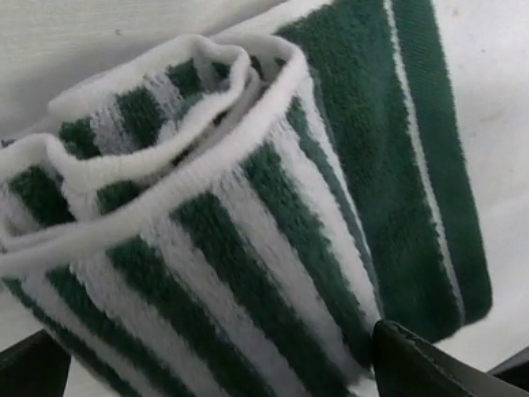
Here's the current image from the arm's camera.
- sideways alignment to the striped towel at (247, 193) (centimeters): right: 0.7
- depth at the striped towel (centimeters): 11.1
